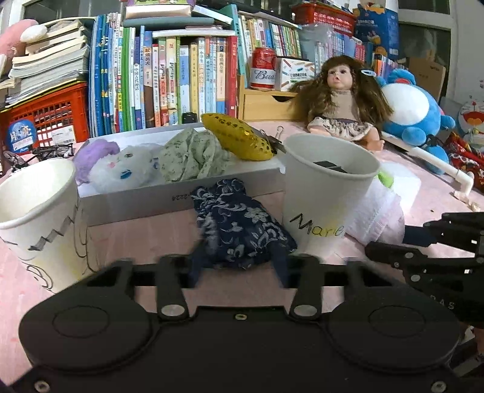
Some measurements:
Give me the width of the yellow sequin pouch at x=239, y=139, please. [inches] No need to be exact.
2 inches
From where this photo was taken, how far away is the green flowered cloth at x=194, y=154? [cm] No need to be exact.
24 centimetres
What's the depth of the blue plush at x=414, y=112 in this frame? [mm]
384 millimetres
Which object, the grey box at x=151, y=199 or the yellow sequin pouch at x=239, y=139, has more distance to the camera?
The yellow sequin pouch
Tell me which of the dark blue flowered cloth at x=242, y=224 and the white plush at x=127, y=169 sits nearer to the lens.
The dark blue flowered cloth
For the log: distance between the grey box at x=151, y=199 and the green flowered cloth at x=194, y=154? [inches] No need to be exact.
3 inches
